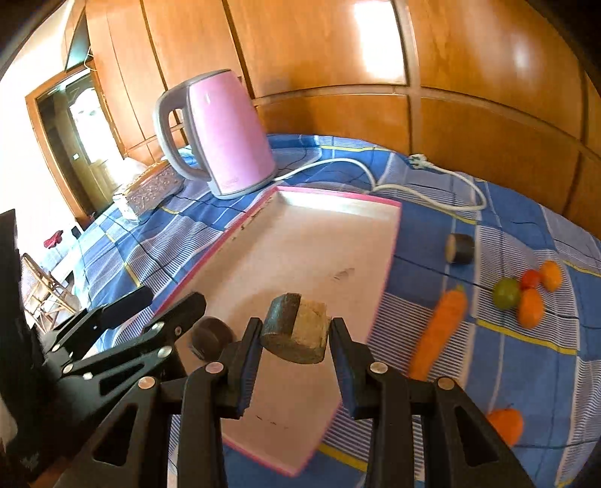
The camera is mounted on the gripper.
Where along the depth axis is the spot at pixel (412, 297), counting from the camera? [mm]
202
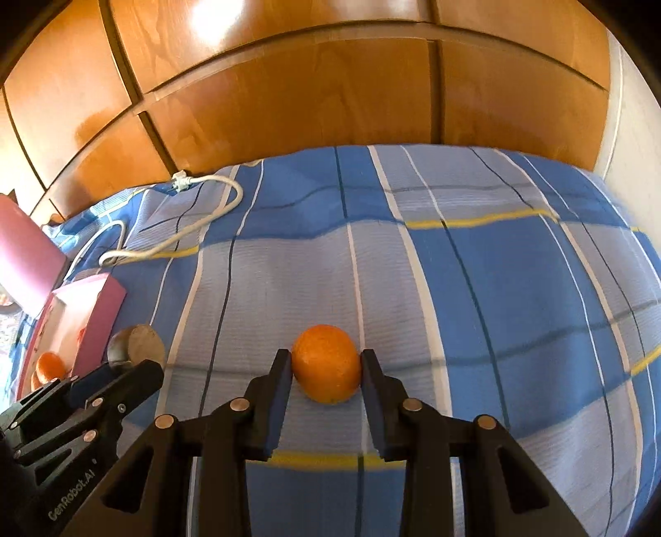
Where along the depth axis is the spot at pixel (375, 415), counting from the camera? [mm]
82
